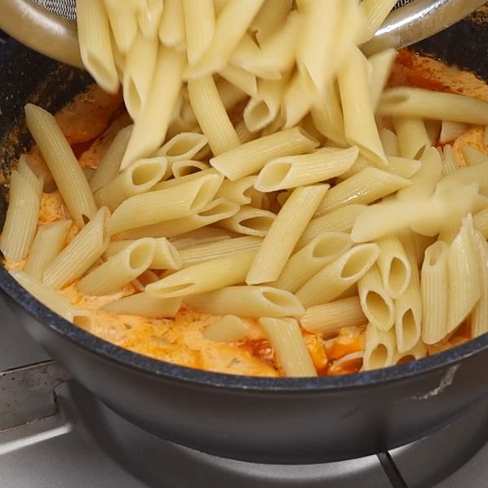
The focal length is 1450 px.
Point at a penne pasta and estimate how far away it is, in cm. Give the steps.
Position in the image: (61, 164)
Opposite edges: (30, 104), (89, 218)
Size in the image = √((89 - 30)² + (218 - 104)²) = 128 px
Actual size ≈ 4.9 cm
Depth = focal length · actual size / size in the image = 1450 · 4.9 / 128 = 55.5 cm
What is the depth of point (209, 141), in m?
0.558
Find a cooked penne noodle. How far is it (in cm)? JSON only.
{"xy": [319, 21], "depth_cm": 54.2}
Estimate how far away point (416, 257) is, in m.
0.538
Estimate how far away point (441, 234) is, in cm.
53.3
